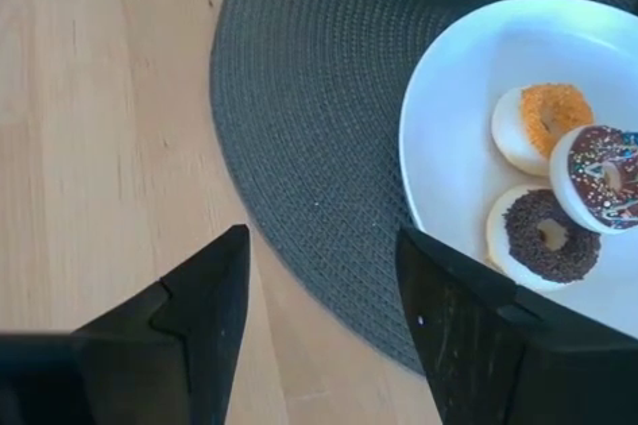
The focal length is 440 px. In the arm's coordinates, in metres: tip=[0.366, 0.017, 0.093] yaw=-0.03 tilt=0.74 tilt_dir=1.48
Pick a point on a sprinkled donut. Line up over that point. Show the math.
Sprinkled donut: at (619, 174)
Spot straight below the gripper: (296, 300)
Offset right in the image ~ 0.138 m
Offset up in the image ~ 0.049 m
Image right, in the arm's axes = (cos(yaw), sin(yaw)) = (cos(-0.03), sin(-0.03)) = (1.000, -0.030)
Image up, in the arm's axes = (-sin(yaw), cos(yaw)) = (0.030, 1.000)
Move = offset right * image right + offset up * image up = 0.138 * (1.000, -0.030) + 0.049 * (0.030, 1.000) = (0.139, 0.045) m
Target = tip + move = (0.366, 0.017) + (0.139, 0.045) = (0.505, 0.062) m
Length of the move = sqrt(0.139**2 + 0.045**2) = 0.146 m
Lined up to begin with (within 0.02 m)? 0.146 >= 0.02, so no
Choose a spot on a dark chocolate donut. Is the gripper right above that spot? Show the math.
Dark chocolate donut: at (563, 263)
Spot straight below the gripper: (296, 300)
Offset right in the image ~ 0.117 m
Offset up in the image ~ 0.014 m
Image right, in the arm's axes = (cos(yaw), sin(yaw)) = (cos(-0.03), sin(-0.03)) = (1.000, -0.030)
Image up, in the arm's axes = (-sin(yaw), cos(yaw)) = (0.030, 1.000)
Move = offset right * image right + offset up * image up = 0.117 * (1.000, -0.030) + 0.014 * (0.030, 1.000) = (0.117, 0.010) m
Target = tip + move = (0.366, 0.017) + (0.117, 0.010) = (0.483, 0.027) m
Length of the move = sqrt(0.117**2 + 0.010**2) = 0.117 m
Lined up (within 0.02 m)? 0.117 >= 0.02, so no
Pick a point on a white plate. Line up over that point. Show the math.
White plate: at (536, 39)
Spot straight below the gripper: (296, 300)
Offset right in the image ~ 0.141 m
Offset up in the image ~ 0.148 m
Image right, in the arm's axes = (cos(yaw), sin(yaw)) = (cos(-0.03), sin(-0.03)) = (1.000, -0.030)
Image up, in the arm's axes = (-sin(yaw), cos(yaw)) = (0.030, 1.000)
Move = offset right * image right + offset up * image up = 0.141 * (1.000, -0.030) + 0.148 * (0.030, 1.000) = (0.145, 0.144) m
Target = tip + move = (0.366, 0.017) + (0.145, 0.144) = (0.511, 0.161) m
Length of the move = sqrt(0.145**2 + 0.144**2) = 0.204 m
Lined up to begin with (within 0.02 m)? 0.204 >= 0.02, so no
